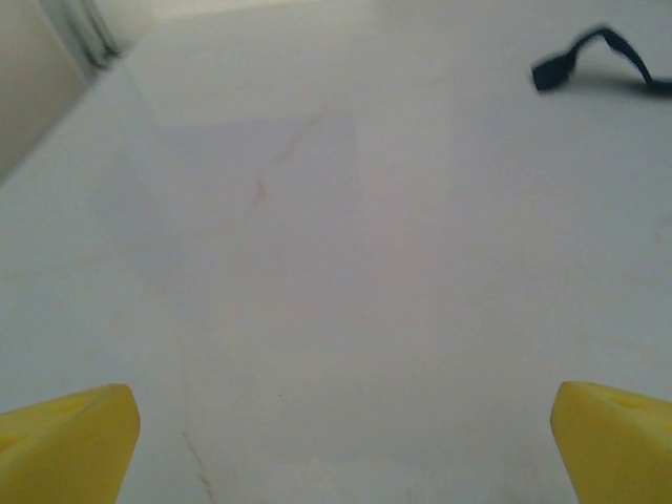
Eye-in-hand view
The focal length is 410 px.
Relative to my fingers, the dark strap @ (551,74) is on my right.
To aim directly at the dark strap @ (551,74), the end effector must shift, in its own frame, up.
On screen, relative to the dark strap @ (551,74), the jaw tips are lower.
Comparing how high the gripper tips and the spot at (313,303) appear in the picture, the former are lower.
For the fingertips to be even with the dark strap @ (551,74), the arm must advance 21 centimeters.
